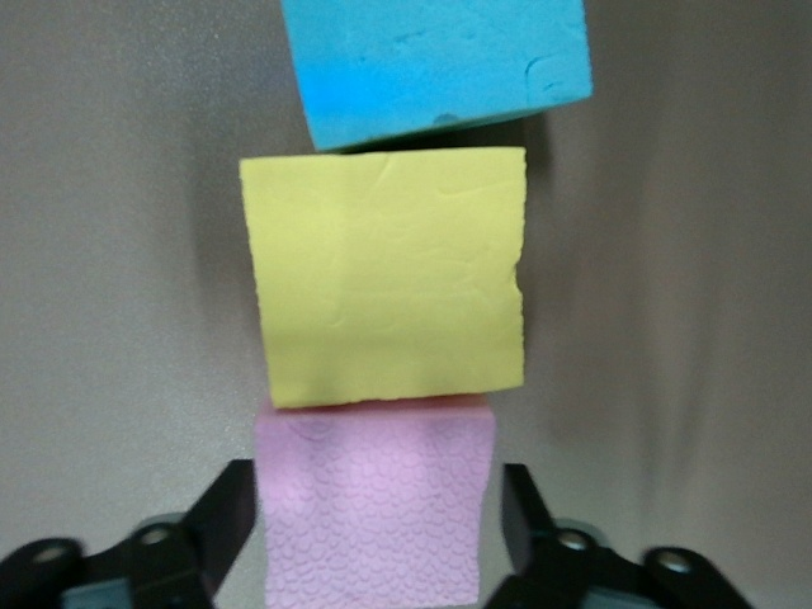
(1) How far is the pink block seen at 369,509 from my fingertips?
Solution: approximately 39mm
